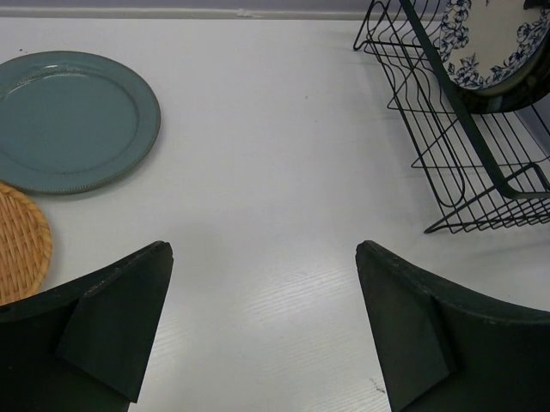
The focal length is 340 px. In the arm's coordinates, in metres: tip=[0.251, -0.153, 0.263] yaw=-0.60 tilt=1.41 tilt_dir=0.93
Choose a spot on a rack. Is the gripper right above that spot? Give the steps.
Rack: at (484, 162)
Where the gripper would land: (217, 337)
Gap right in the picture: about 0.268 m
Gap up in the picture: about 0.169 m
Picture right, in the arm's axes = (cos(yaw), sin(yaw)) = (cos(-0.60), sin(-0.60)) = (0.825, -0.565)
Picture up, in the arm's axes = (-sin(yaw), cos(yaw)) = (0.565, 0.825)
Move = gap right * picture right + gap up * picture up = 0.268 * (0.825, -0.565) + 0.169 * (0.565, 0.825) = (0.317, -0.012) m
Goal = tip + move = (0.251, -0.153) + (0.317, -0.012) = (0.568, -0.165) m
Distance to move = sqrt(0.317^2 + (-0.012)^2) = 0.317 m
Lined up (within 0.02 m)? 0.317 >= 0.02, so no
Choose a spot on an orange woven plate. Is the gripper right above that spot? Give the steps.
Orange woven plate: at (26, 238)
Where the gripper would land: (217, 337)
Gap right in the picture: about -0.205 m
Gap up in the picture: about 0.087 m
Picture right, in the arm's axes = (cos(yaw), sin(yaw)) = (cos(-0.60), sin(-0.60)) = (0.825, -0.565)
Picture up, in the arm's axes = (-sin(yaw), cos(yaw)) = (0.565, 0.825)
Move = gap right * picture right + gap up * picture up = -0.205 * (0.825, -0.565) + 0.087 * (0.565, 0.825) = (-0.120, 0.188) m
Goal = tip + move = (0.251, -0.153) + (-0.120, 0.188) = (0.131, 0.035) m
Distance to move = sqrt((-0.120)^2 + 0.188^2) = 0.223 m
Lined up (within 0.02 m)? 0.223 >= 0.02, so no
